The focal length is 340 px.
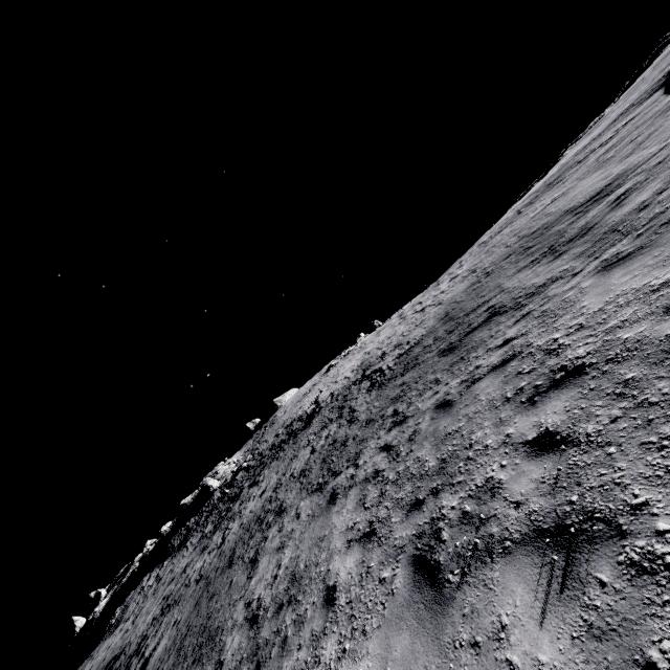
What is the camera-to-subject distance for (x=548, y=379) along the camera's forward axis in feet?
14.7

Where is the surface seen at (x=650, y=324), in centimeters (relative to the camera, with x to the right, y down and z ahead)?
(333, -12, 354)

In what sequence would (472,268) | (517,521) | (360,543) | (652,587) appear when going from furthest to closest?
(472,268) → (360,543) → (517,521) → (652,587)

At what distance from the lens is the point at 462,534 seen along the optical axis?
3.66 metres

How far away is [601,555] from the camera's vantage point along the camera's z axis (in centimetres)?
224

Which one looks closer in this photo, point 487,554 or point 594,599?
point 594,599

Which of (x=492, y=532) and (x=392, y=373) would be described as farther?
(x=392, y=373)

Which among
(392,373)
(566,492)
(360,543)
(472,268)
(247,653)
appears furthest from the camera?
(472,268)

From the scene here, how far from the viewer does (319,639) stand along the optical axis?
4629mm

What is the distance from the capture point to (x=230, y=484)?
121 feet

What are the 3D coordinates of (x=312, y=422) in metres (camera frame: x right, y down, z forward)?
(-1.61, 6.25, 23.94)

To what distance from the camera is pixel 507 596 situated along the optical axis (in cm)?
262

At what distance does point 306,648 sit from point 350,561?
1257 mm

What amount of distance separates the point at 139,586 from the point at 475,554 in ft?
142

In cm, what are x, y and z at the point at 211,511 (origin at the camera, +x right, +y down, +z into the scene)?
(-1242, 1780, 3381)

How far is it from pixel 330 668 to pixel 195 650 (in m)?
7.84

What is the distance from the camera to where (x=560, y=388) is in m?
4.07

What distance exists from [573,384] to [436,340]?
32.4 ft

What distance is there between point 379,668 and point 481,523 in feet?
5.48

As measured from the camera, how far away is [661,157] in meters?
8.34

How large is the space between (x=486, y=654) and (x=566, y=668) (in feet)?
2.15

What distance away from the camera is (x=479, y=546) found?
129 inches
